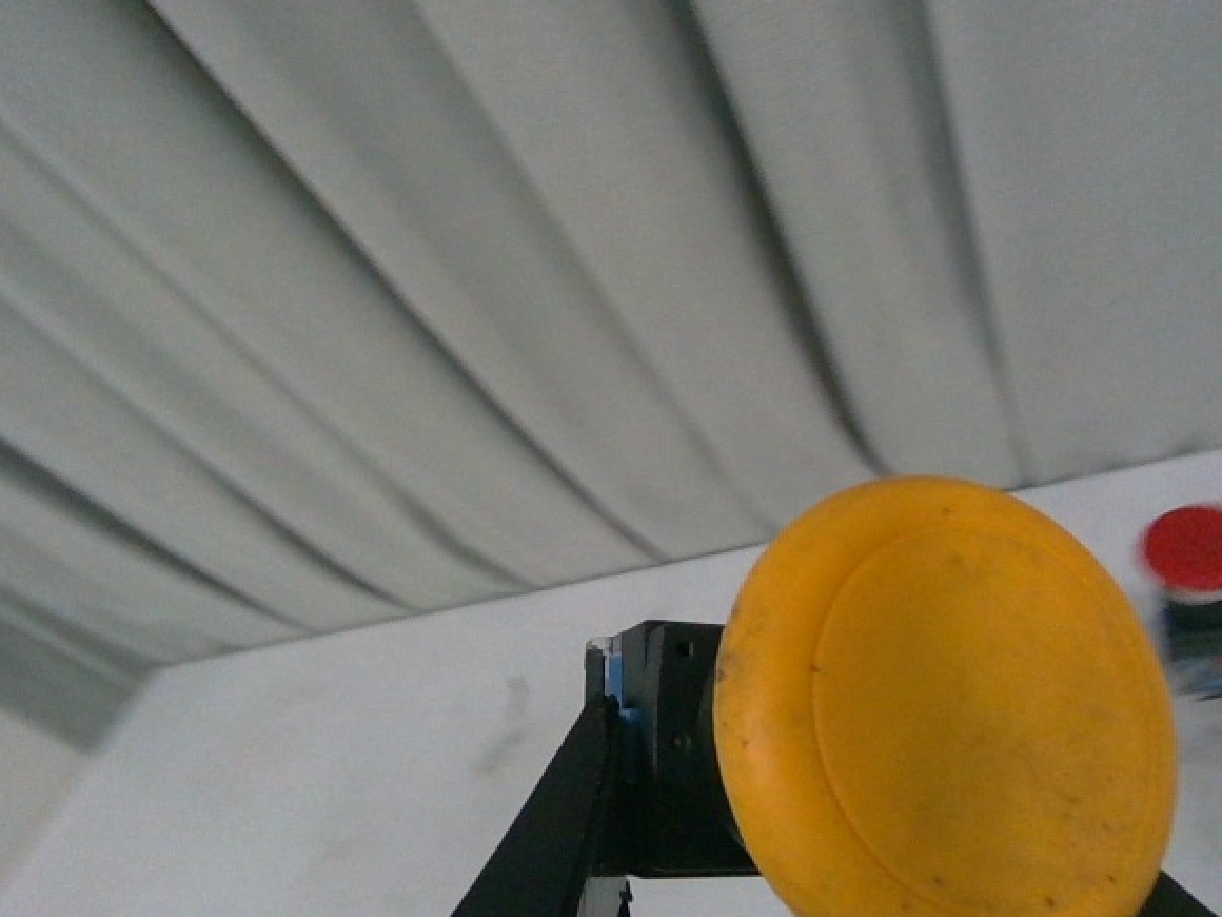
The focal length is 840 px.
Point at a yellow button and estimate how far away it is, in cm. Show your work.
Position in the image: (947, 747)
Endpoints: (717, 737), (1174, 737)
Apparent size = 1174 - 717 = 457 px
Physical size ≈ 3.7 cm
Distance from the camera = focal length · physical size / apparent size = 840 · 3.7 / 457 = 6.8 cm
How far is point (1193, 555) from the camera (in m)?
0.293
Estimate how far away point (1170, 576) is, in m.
0.295
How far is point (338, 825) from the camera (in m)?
0.581
